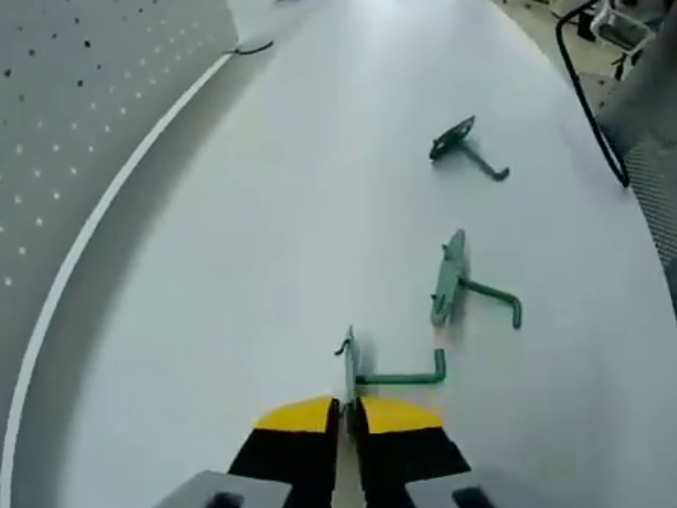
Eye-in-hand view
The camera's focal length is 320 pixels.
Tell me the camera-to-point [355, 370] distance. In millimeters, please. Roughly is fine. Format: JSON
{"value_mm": 128}
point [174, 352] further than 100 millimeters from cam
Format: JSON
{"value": true}
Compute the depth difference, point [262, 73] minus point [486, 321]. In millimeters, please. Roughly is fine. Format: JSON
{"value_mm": 178}
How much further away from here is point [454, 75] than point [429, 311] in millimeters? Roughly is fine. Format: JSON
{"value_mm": 115}
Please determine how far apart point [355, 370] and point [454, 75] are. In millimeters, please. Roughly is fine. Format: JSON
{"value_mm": 273}
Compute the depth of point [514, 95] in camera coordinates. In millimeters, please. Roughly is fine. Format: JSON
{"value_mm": 231}
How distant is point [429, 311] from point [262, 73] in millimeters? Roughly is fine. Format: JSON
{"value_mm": 311}
